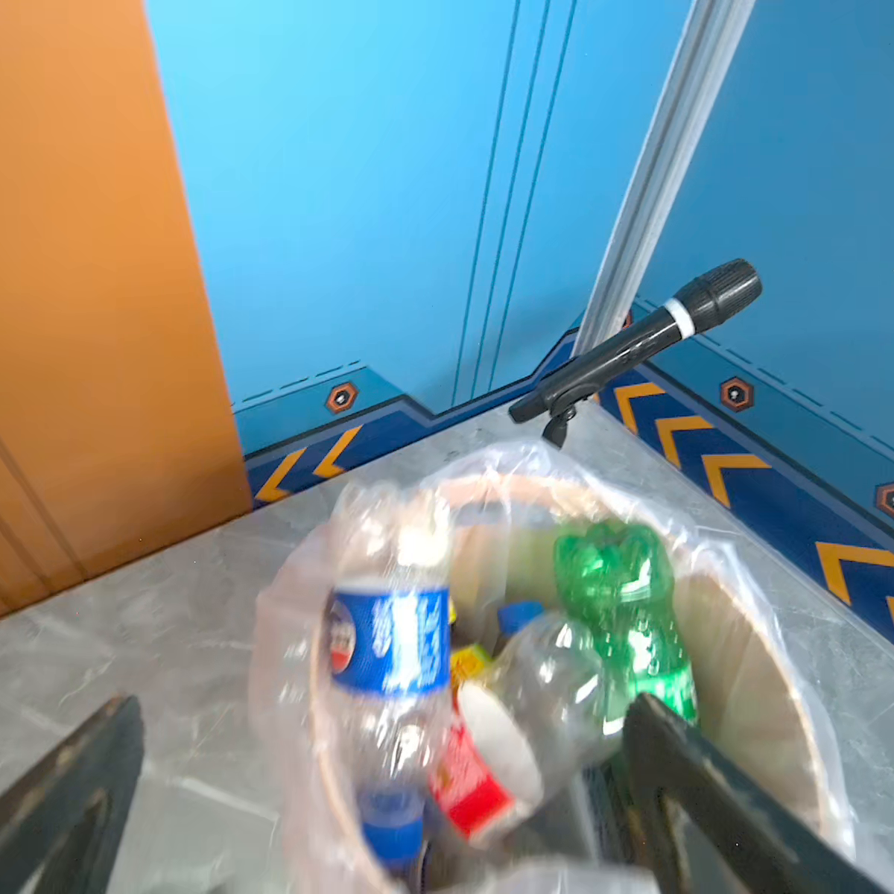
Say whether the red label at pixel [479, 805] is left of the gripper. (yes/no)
no
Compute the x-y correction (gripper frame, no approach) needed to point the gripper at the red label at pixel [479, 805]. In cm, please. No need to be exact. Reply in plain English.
To center the red label at pixel [479, 805] on the tool axis, the gripper moves 4 cm right and 15 cm down.
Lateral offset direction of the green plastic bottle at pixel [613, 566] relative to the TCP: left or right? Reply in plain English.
Relative to the gripper, the green plastic bottle at pixel [613, 566] is on the right.
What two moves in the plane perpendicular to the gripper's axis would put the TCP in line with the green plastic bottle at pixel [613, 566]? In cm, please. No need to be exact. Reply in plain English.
The sideways and vertical offset from the gripper's axis to the green plastic bottle at pixel [613, 566] is 13 cm right and 9 cm down.
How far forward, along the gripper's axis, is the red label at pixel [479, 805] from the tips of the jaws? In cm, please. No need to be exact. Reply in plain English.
The gripper's remaining advance to be level with the red label at pixel [479, 805] is 7 cm.
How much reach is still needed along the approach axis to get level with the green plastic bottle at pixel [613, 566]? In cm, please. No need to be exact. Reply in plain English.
The forward offset of the green plastic bottle at pixel [613, 566] from the gripper's fingertips along the approach axis is 15 cm.
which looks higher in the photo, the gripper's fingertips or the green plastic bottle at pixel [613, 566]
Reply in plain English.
The green plastic bottle at pixel [613, 566] is higher in the photo.
